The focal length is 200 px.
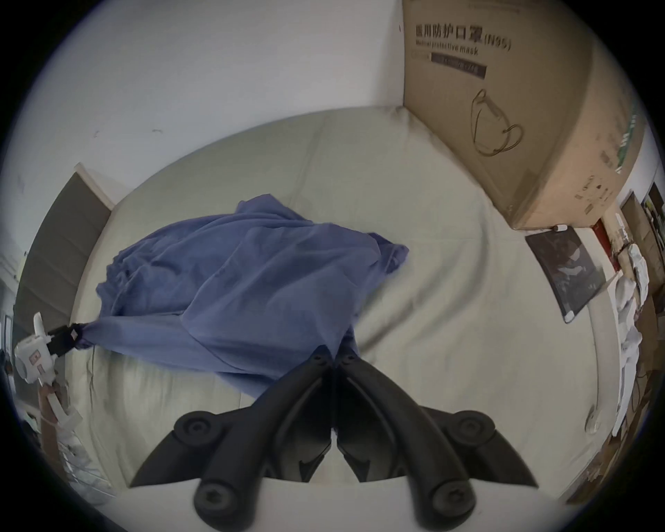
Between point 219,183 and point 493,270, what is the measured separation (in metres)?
0.537

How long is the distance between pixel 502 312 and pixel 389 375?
16.3 cm

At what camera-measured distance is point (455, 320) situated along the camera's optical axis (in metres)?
0.186

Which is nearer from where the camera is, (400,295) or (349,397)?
(349,397)

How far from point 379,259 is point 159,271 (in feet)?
1.143

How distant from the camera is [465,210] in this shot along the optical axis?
0.851ft

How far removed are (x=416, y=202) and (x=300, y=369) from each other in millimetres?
280

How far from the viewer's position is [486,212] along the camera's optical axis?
25.4 centimetres

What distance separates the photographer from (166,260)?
25.4 cm

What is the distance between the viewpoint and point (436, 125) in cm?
38.3

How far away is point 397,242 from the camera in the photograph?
0.243 meters

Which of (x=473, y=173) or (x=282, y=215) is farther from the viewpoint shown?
(x=473, y=173)

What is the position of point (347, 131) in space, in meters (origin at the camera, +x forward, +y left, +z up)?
(0.415, -0.037, 0.335)

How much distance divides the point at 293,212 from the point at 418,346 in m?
0.231

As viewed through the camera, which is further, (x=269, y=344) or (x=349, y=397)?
(x=269, y=344)

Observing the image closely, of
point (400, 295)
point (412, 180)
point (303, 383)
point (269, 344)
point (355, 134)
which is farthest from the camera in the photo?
point (355, 134)

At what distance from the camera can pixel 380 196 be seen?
0.287m

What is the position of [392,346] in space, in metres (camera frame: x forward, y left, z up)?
(0.184, -0.062, -0.081)

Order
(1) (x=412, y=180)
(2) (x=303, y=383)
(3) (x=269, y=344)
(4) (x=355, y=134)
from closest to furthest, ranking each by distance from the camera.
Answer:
(2) (x=303, y=383)
(3) (x=269, y=344)
(1) (x=412, y=180)
(4) (x=355, y=134)

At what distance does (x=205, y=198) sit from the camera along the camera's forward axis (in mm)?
355

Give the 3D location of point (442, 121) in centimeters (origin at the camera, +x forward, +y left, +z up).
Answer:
(35.1, -27.5, 35.9)

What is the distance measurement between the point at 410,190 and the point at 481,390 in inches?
11.69

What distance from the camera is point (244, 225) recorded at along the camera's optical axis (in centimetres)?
24.8
